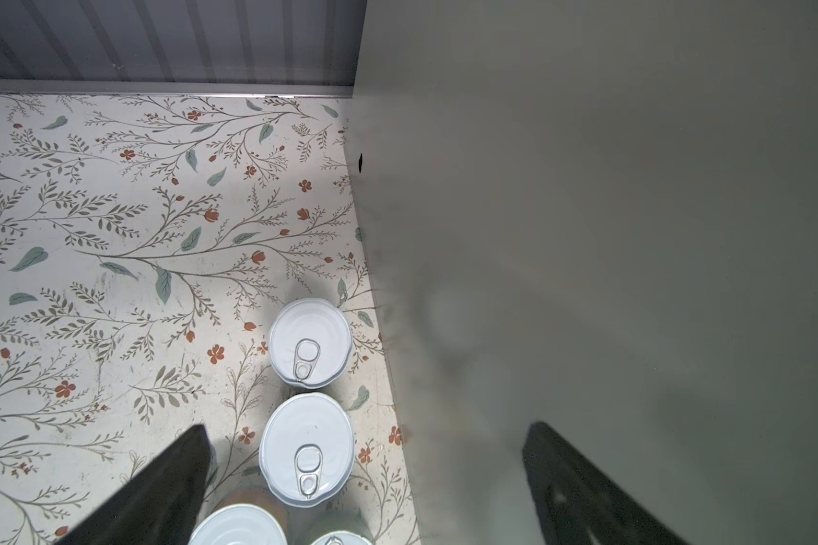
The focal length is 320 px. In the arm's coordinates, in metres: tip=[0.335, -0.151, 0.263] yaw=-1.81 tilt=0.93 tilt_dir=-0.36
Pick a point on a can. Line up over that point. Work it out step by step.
Can: pixel (310, 338)
Where the gripper would land: (326, 434)
Gap right in the image ~ -0.018 m
Gap up in the image ~ 0.073 m
Image right, in the arm's axes = (cos(yaw), sin(yaw)) = (cos(-1.81), sin(-1.81)) = (-0.237, -0.972)
Image up, in the arm's axes = (-sin(yaw), cos(yaw)) = (0.972, -0.237)
Move = gap right * image right + gap up * image up = -0.018 * (-0.237, -0.972) + 0.073 * (0.972, -0.237) = (0.075, 0.000) m
Target = tip + move = (0.335, -0.151) + (0.075, 0.000) = (0.410, -0.151) m
Length of the move = sqrt(0.075**2 + 0.000**2) = 0.075 m
Lined up already (within 0.02 m)? 0.075 >= 0.02, so no
